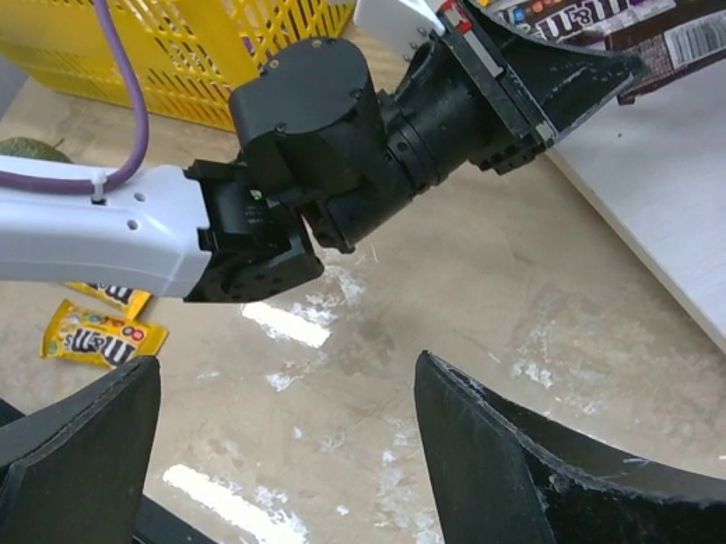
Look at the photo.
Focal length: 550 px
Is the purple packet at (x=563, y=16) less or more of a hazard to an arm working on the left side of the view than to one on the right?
less
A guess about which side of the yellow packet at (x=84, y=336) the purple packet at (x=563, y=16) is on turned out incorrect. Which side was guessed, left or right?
left
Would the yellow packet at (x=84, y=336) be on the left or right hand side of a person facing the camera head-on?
right
